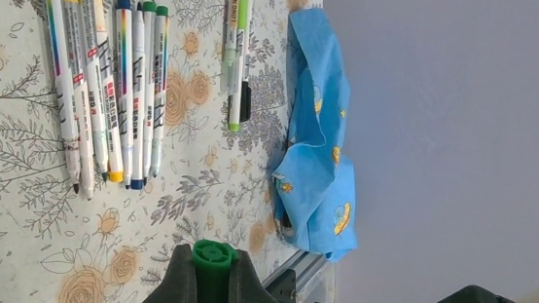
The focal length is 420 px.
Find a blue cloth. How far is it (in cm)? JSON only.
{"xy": [313, 178], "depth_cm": 53.4}
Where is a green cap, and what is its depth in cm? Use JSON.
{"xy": [213, 254], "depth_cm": 13.4}
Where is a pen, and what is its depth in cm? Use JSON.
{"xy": [70, 134], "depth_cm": 25.8}
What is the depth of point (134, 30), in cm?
29.8
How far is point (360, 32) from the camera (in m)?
0.651
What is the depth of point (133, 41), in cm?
29.8
